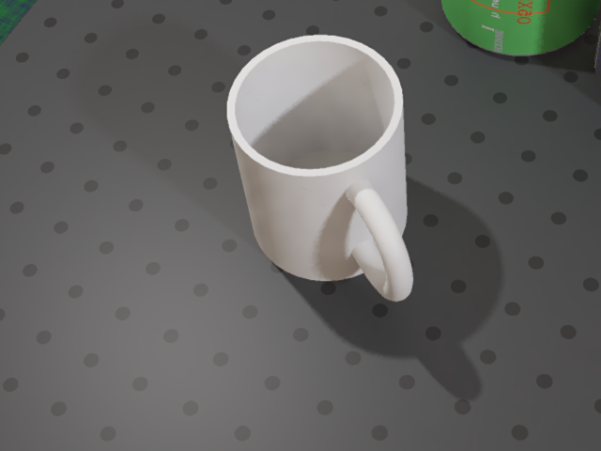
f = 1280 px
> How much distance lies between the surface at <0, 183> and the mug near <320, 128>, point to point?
~14.7 centimetres
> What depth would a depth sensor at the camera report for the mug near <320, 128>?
~55.0 centimetres
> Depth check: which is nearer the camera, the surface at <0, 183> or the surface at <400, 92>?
The surface at <400, 92>
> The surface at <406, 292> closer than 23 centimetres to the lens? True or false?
False
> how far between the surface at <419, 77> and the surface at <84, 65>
~15.8 centimetres
